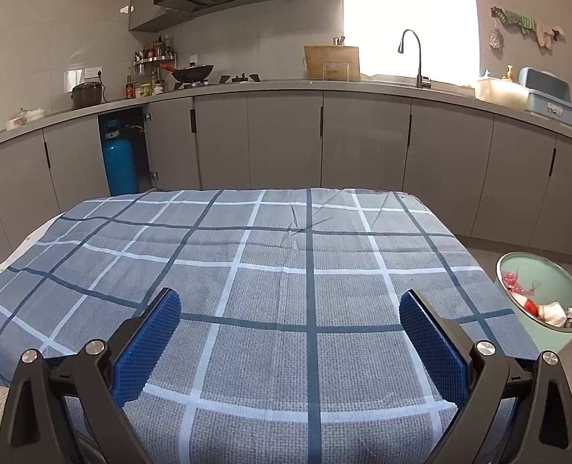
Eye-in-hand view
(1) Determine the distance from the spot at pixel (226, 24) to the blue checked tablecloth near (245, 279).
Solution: 219.6 cm or so.
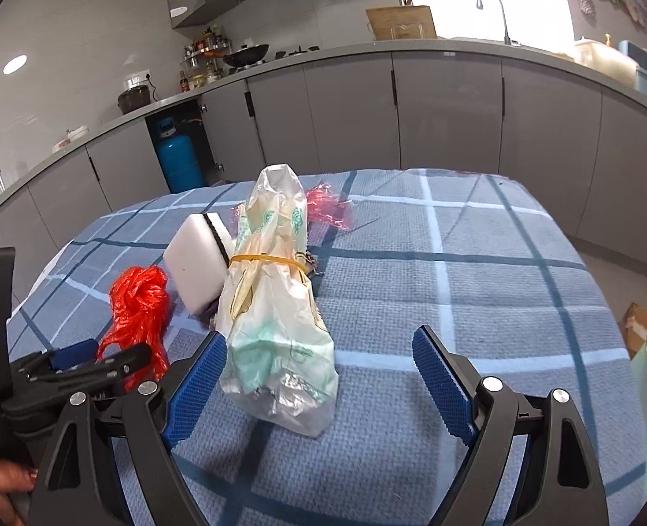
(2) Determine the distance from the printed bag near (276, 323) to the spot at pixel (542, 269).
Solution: 23.3 cm or so.
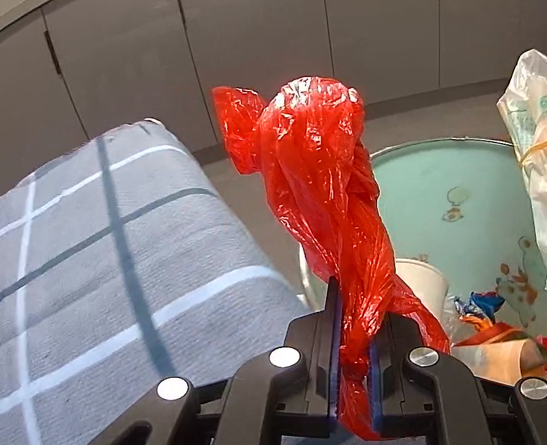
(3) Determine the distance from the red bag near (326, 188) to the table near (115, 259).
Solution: 19.3 cm or so.
